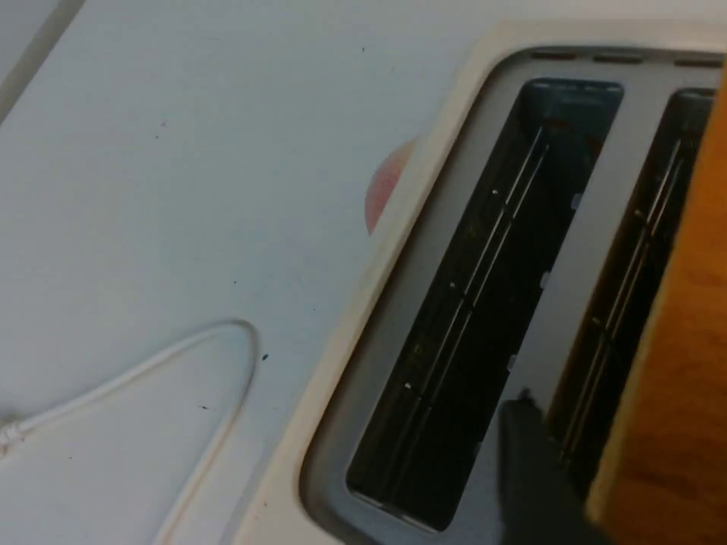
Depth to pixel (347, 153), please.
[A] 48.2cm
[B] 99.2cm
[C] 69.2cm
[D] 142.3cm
A

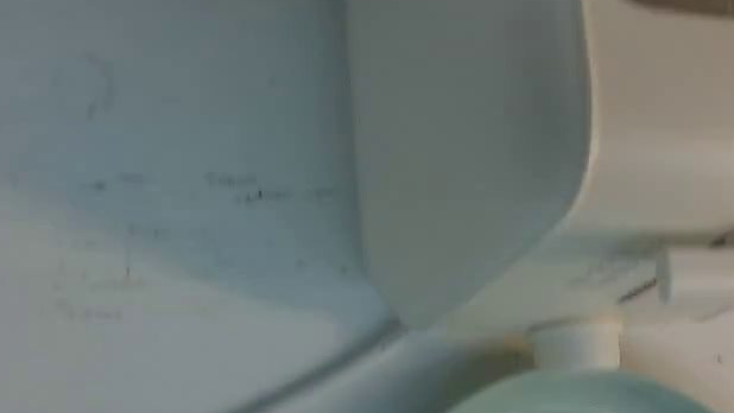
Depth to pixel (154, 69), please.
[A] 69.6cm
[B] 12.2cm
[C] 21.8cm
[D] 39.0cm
D

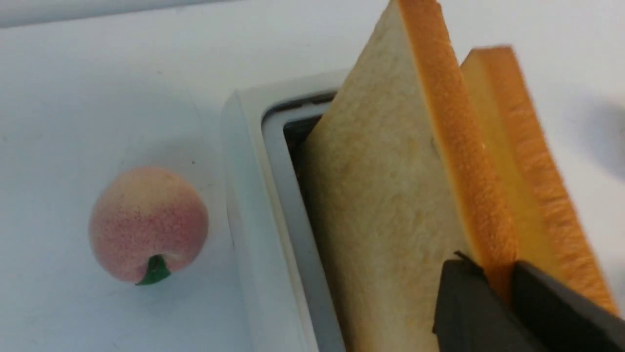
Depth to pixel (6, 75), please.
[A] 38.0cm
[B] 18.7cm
A

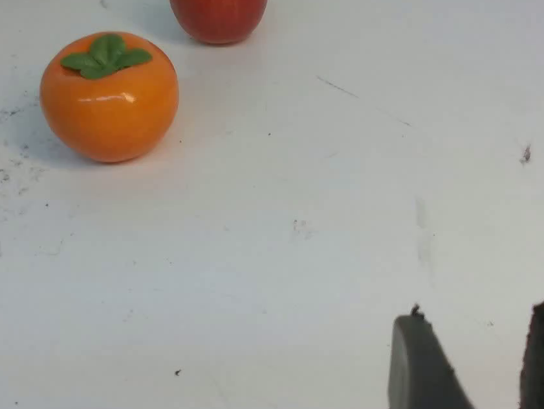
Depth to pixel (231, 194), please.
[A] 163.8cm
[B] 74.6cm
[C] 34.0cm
C

